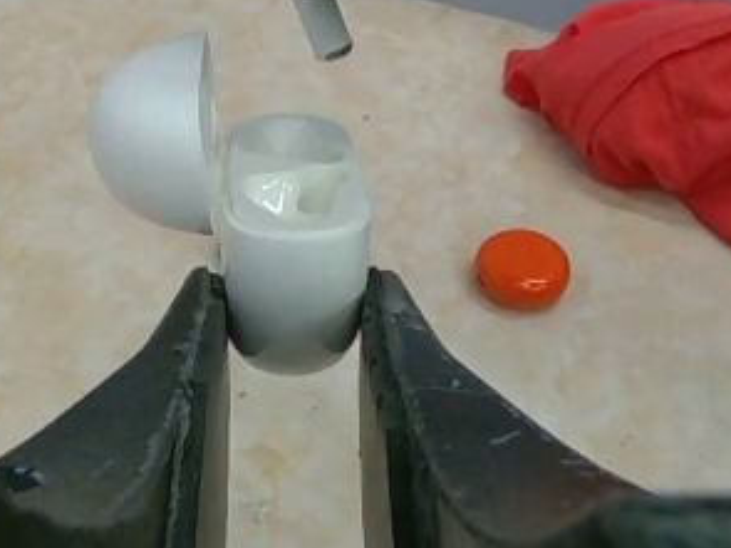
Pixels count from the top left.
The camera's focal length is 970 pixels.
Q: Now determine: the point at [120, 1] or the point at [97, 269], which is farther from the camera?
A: That would be the point at [120, 1].
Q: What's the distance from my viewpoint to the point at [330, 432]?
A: Around 45 cm.
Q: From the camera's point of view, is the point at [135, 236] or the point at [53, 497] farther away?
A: Farther: the point at [135, 236]
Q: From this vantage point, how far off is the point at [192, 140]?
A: Around 13 cm.
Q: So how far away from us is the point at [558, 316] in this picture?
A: Approximately 51 cm.
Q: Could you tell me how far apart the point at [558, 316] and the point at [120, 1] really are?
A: approx 43 cm
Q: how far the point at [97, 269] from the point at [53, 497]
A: Roughly 46 cm.
